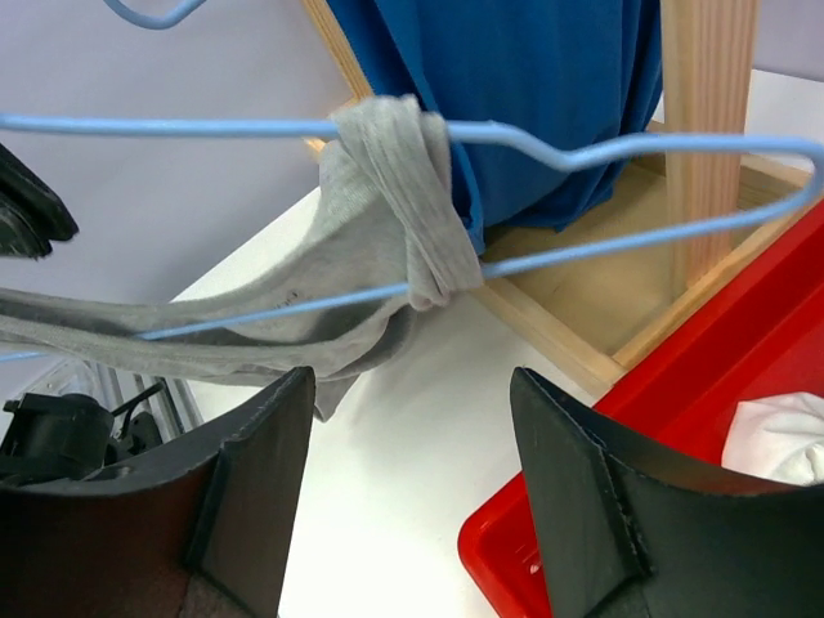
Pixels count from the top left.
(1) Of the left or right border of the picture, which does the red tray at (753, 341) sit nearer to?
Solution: Right
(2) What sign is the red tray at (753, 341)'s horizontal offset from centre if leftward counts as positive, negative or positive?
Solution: Negative
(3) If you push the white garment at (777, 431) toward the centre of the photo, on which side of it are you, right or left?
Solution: Right
